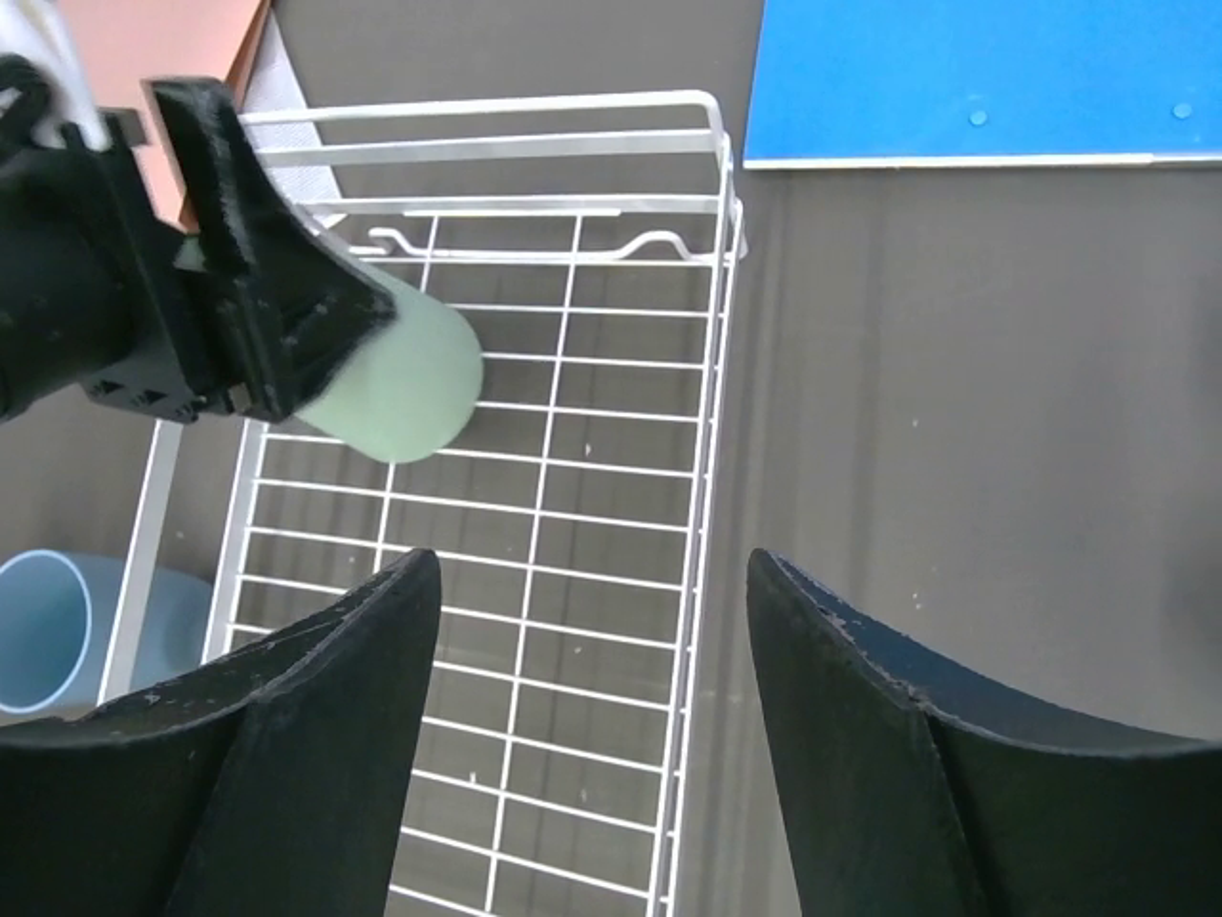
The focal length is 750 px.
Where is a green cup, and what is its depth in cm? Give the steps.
Location: (403, 383)
Opposite edges: (366, 456), (434, 298)
Span in pixels = √((434 − 366)² + (456 − 298)²) = 172 px
Physical span ≈ 8.8 cm
Depth = focal length × physical span ÷ span in pixels = 750 × 8.8 ÷ 172 = 38.4 cm
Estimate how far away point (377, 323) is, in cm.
29.7
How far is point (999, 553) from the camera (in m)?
0.345
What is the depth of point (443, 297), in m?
0.452
